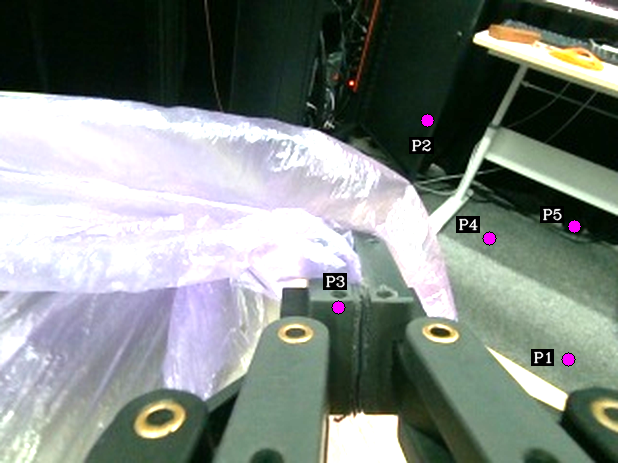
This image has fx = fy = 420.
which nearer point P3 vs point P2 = point P3
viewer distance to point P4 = 174 centimeters
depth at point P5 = 187 centimeters
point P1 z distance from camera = 129 centimeters
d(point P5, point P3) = 214 centimeters
